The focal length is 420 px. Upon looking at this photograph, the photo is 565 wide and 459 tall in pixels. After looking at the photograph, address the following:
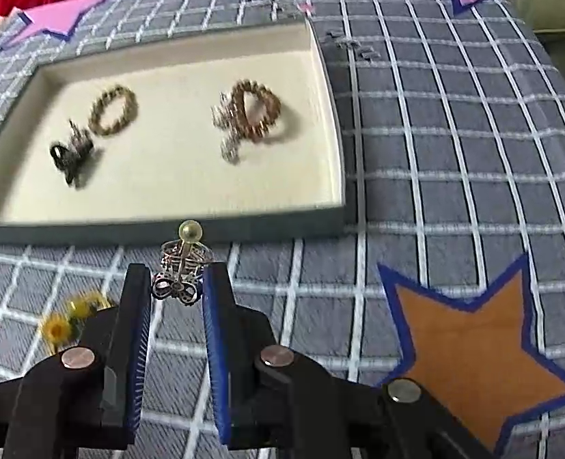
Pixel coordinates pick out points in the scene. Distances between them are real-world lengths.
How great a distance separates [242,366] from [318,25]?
39.5cm

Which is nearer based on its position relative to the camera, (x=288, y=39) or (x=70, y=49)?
(x=288, y=39)

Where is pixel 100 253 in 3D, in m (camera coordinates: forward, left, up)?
(0.268, 0.122, -0.019)

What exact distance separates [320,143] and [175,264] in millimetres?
200

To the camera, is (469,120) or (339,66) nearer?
(469,120)

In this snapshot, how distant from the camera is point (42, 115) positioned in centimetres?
35.9

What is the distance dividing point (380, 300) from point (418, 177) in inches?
3.74

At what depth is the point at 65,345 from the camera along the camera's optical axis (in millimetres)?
234

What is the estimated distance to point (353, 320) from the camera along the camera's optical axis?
0.234 metres

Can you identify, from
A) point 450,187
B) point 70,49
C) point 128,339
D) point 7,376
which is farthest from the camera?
point 70,49

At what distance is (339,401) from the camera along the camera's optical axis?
7.5 centimetres

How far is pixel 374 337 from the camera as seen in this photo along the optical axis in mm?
227

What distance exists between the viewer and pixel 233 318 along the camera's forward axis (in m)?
0.097

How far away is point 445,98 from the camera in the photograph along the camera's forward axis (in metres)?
0.325

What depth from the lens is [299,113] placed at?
1.064 ft

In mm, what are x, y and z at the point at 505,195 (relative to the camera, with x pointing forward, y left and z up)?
(269, -161, 18)

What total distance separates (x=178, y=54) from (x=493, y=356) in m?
0.362

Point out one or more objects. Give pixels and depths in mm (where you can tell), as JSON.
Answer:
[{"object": "small sunflower hair tie", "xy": [65, 321]}, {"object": "cream tray", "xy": [21, 212]}, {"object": "dark clip", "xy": [70, 157], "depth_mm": 298}]
